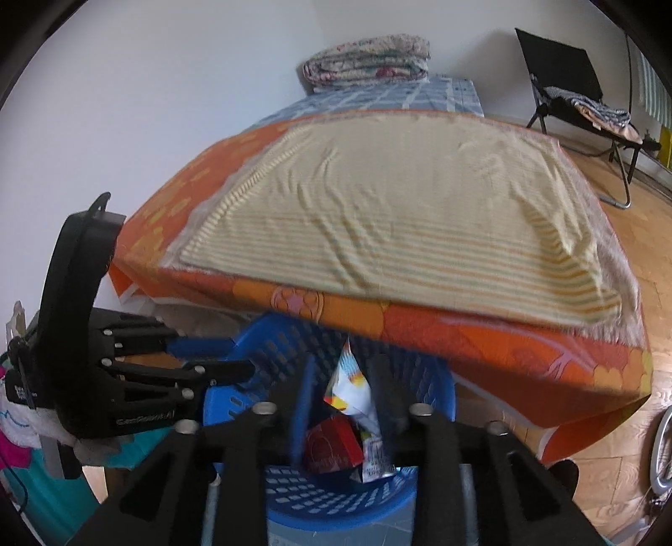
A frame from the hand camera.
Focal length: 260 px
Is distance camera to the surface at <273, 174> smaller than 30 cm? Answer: No
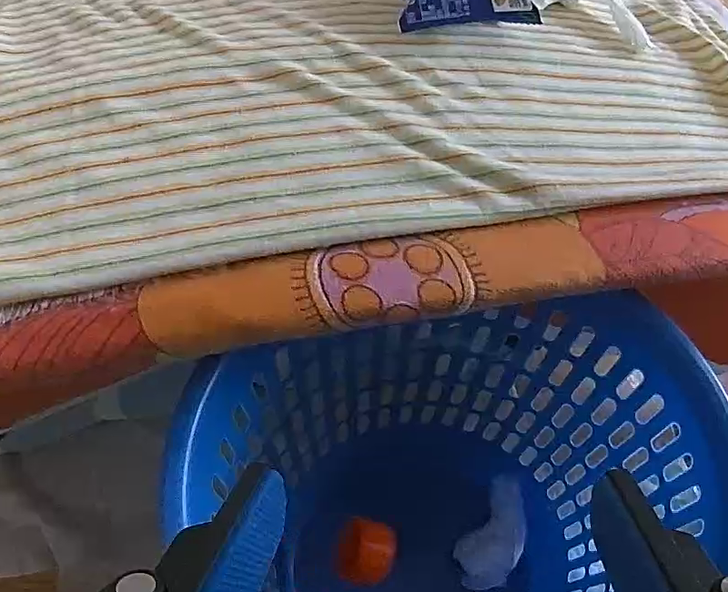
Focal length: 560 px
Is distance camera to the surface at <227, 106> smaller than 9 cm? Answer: No
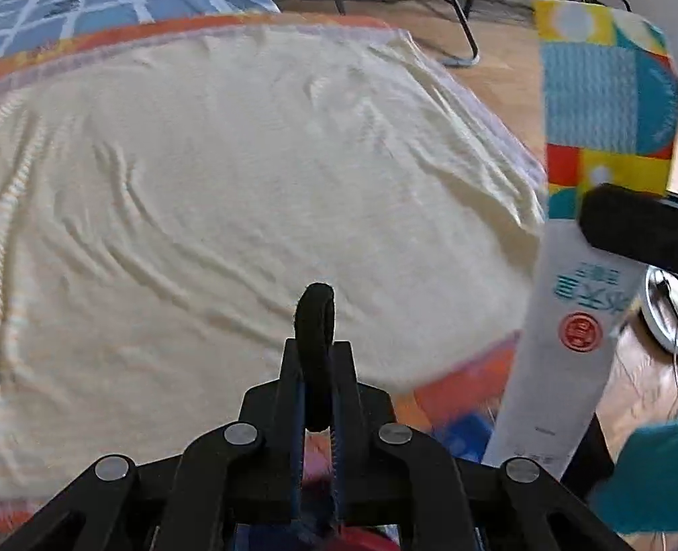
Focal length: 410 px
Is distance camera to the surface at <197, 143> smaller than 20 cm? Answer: No
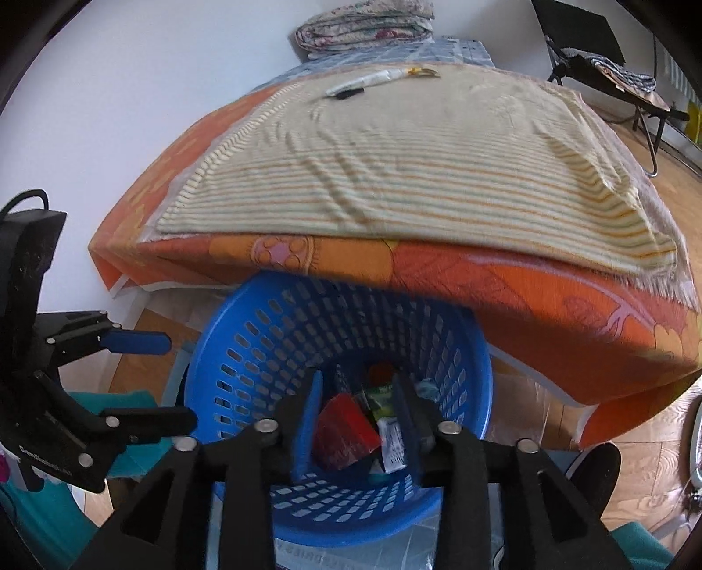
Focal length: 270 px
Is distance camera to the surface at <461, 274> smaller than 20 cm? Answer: Yes
